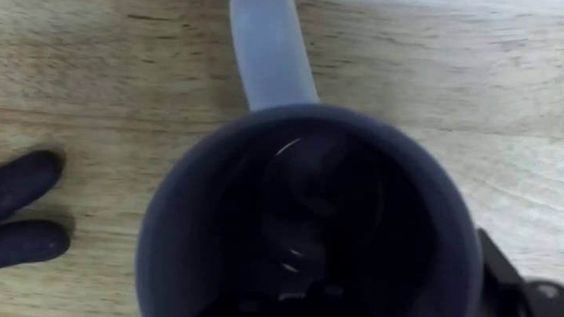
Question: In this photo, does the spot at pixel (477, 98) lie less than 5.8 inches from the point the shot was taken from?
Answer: no

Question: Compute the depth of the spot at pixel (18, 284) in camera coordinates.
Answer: 11.3 inches

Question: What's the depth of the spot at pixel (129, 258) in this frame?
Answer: 11.0 inches

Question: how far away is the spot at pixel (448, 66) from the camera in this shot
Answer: 9.9 inches

